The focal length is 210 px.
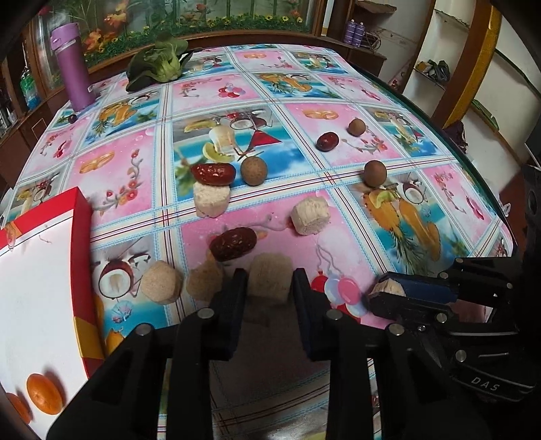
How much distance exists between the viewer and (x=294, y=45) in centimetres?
43.1

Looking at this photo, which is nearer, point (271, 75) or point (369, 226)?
point (369, 226)

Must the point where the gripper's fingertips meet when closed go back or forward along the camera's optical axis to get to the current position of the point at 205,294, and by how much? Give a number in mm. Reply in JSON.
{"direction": "back", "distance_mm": 20}

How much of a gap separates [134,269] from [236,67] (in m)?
0.408

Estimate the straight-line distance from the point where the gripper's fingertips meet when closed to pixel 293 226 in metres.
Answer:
0.043

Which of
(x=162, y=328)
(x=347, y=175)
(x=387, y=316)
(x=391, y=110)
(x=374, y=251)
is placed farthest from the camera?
(x=391, y=110)

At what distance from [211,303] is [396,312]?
0.339 ft

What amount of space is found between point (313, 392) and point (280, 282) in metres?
0.074

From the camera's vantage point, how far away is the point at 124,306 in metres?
0.107

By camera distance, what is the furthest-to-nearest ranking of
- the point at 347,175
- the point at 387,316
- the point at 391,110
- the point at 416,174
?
the point at 391,110 → the point at 416,174 → the point at 347,175 → the point at 387,316

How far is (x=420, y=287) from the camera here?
10.2 centimetres

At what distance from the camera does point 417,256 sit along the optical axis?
0.147 metres

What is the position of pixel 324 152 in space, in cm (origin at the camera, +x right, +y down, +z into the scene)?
(5.9, -7.4, 20.3)

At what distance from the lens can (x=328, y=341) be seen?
0.067 meters

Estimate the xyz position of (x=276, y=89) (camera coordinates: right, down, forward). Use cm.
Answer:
(1.3, -20.9, 27.8)

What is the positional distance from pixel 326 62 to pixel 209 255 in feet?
1.827

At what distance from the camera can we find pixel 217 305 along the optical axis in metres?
0.085

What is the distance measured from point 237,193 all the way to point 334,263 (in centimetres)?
9.2

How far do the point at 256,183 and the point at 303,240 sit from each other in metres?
0.058

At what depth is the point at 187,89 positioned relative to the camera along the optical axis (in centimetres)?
26.5

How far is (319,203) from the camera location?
0.445 ft

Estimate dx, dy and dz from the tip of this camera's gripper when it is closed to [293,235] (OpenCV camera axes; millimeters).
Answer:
(18, -26, 17)

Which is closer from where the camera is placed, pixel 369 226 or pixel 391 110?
pixel 369 226

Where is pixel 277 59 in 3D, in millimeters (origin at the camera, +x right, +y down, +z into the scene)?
(21, -384, 378)

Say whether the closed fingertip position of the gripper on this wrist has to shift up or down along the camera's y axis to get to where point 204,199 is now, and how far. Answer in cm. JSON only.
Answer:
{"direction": "up", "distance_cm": 5.1}

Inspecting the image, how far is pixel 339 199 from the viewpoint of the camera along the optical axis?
0.559 ft

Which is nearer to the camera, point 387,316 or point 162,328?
point 162,328
